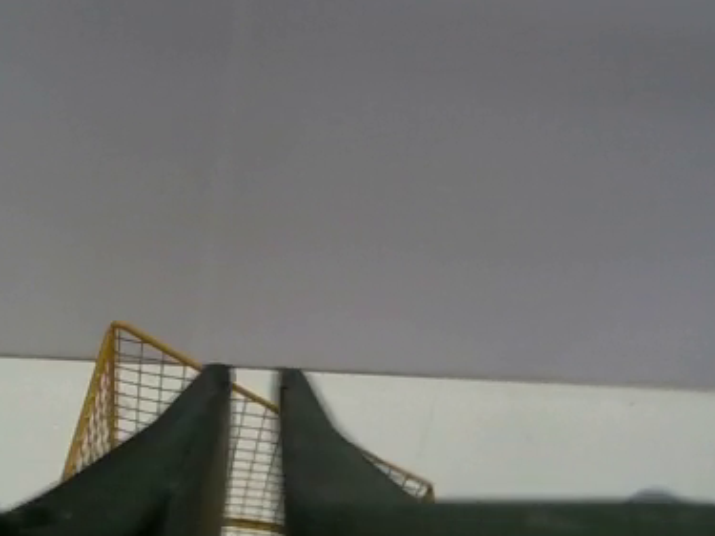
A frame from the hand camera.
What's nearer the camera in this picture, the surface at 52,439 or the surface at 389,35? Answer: surface at 389,35
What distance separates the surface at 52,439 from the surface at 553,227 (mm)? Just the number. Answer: 447
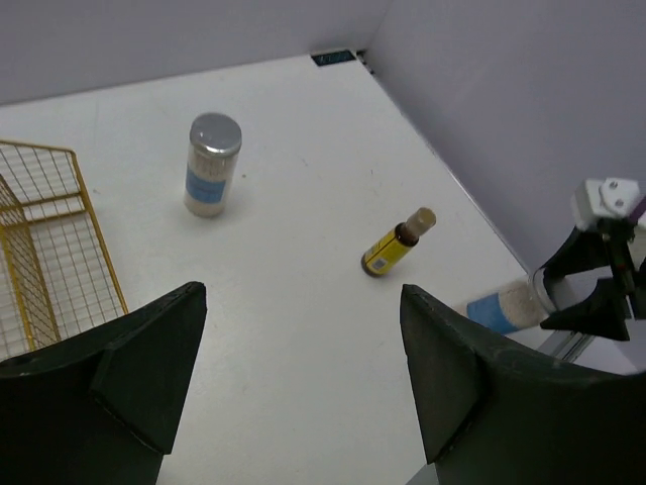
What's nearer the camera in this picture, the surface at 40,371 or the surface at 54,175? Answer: surface at 40,371
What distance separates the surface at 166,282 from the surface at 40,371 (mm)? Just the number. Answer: 462
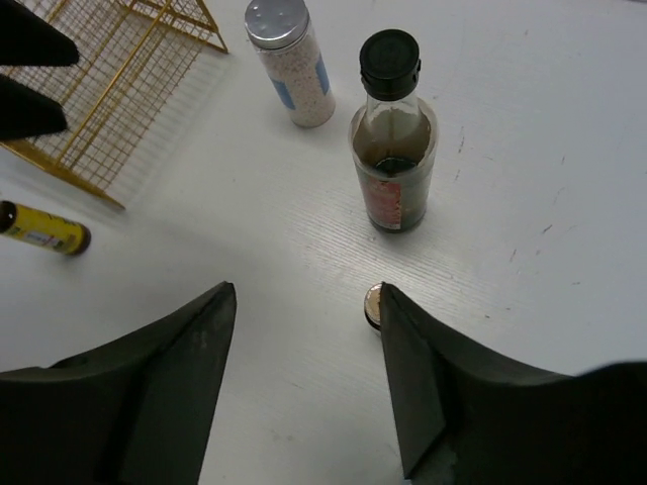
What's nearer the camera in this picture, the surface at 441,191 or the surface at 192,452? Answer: surface at 192,452
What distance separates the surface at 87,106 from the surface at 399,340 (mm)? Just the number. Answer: 609
